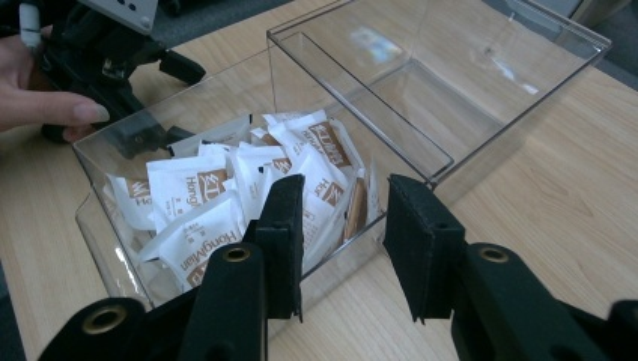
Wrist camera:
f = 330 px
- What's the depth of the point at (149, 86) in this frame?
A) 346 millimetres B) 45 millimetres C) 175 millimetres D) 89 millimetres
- A) 346 millimetres
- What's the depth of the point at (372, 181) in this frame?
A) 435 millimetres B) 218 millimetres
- B) 218 millimetres
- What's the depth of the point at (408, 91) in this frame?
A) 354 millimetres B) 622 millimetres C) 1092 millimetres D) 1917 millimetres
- A) 354 millimetres
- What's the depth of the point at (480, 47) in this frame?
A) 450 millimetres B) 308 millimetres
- B) 308 millimetres
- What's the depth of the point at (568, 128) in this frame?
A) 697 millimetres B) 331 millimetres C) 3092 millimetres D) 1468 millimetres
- B) 331 millimetres
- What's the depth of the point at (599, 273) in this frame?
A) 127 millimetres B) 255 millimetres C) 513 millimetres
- B) 255 millimetres
